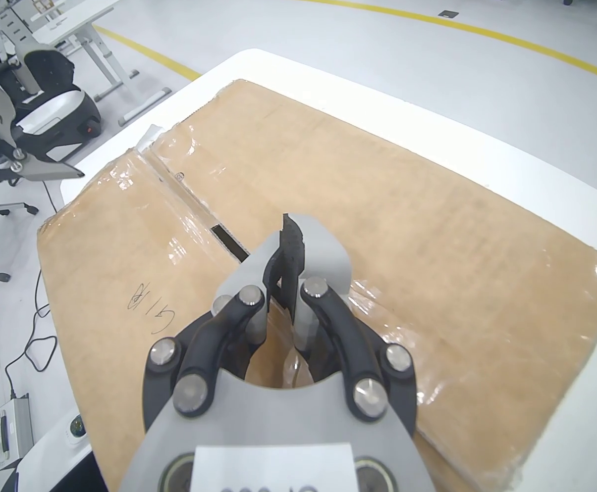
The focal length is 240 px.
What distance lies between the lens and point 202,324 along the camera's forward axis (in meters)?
0.074

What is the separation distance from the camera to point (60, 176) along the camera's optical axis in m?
0.202

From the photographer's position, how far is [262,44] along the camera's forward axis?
5.889ft

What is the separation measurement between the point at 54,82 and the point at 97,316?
265mm

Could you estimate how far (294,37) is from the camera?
1.763 meters

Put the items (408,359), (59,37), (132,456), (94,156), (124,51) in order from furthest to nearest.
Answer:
(124,51) > (59,37) > (94,156) > (132,456) > (408,359)

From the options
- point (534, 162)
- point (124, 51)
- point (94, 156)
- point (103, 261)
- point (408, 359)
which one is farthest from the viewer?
point (124, 51)

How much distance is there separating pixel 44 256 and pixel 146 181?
0.099m

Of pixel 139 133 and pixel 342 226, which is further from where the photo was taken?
pixel 139 133

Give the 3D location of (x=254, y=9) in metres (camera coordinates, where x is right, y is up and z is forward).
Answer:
(-0.435, 2.387, 2.137)

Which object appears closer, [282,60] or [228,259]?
[228,259]

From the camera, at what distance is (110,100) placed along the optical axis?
1.778m

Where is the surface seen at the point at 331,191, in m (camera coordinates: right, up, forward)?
(0.019, 0.033, 0.147)

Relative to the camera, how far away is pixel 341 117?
406mm

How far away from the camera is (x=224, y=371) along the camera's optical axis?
6.5cm

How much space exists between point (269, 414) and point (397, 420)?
0.031m

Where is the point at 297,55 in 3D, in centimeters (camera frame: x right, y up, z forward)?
(-1.4, 140.3, 164.1)

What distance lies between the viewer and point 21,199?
4.710 ft

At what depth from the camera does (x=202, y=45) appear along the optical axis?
195.4 cm

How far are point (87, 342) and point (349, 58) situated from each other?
6.521 ft

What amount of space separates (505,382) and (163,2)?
4.812 m

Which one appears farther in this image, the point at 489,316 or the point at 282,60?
the point at 282,60

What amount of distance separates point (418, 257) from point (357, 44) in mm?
2086
